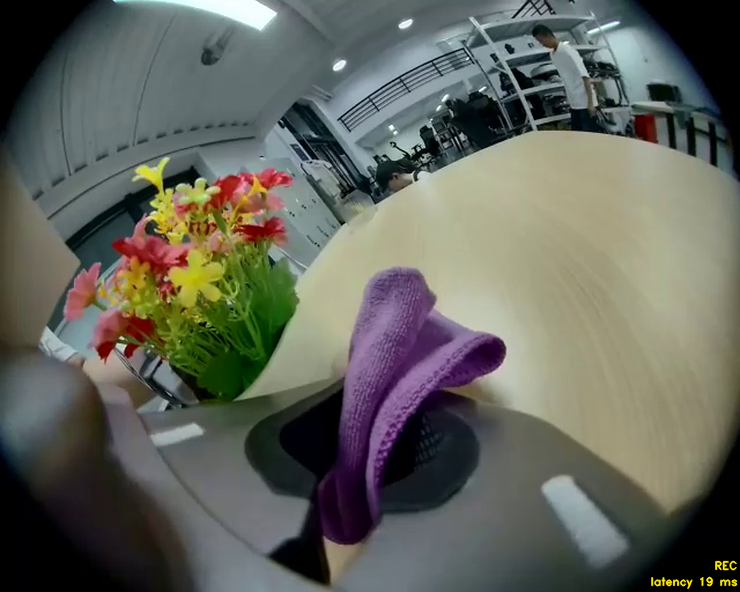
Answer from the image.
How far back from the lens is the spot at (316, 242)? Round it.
Maybe 2.1 m.
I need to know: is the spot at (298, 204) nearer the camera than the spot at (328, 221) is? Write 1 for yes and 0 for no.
1
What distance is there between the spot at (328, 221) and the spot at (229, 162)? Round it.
Roughly 1.7 m.
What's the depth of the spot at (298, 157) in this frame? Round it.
The depth is 3.0 m.
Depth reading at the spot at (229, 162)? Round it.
About 1.7 m from the camera.
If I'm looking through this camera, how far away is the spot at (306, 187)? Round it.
The depth is 2.2 m.
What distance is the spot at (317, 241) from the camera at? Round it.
It's about 2.1 m away.
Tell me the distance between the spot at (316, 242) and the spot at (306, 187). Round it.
It comes to 1.0 m.
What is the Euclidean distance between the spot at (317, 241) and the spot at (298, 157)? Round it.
Best guess: 2.5 m.
